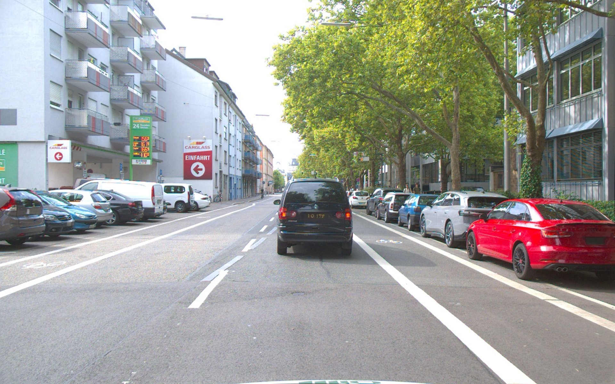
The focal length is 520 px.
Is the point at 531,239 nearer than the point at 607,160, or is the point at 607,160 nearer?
the point at 531,239

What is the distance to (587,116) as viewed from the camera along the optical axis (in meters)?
23.8

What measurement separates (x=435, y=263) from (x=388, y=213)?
45.3ft

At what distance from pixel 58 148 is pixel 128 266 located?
22.0 metres

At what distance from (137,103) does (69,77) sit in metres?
9.17

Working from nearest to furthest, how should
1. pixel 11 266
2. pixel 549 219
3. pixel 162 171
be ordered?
1. pixel 549 219
2. pixel 11 266
3. pixel 162 171

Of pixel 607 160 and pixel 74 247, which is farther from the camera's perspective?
pixel 607 160

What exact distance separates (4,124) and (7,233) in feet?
61.1

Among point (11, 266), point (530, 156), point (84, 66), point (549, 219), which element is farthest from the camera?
point (84, 66)

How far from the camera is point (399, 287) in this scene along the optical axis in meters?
8.12

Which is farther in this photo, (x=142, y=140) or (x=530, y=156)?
(x=142, y=140)

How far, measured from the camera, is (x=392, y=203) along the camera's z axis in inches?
971

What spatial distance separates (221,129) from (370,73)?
123 feet

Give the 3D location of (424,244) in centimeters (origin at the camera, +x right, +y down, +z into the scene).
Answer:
(320, 152, 1475)

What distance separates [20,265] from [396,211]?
17067 millimetres

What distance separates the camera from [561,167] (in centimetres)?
2647

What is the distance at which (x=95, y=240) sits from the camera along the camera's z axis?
15.9 metres

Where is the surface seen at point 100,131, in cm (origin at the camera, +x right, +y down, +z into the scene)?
(-1351, -347, 3289)

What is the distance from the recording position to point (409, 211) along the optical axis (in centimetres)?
2064

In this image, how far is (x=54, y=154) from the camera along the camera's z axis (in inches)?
1143

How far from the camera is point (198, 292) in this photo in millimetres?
7404

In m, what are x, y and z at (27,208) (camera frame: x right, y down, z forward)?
(-7.62, 0.50, 13.81)

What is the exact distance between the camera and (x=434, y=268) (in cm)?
1031
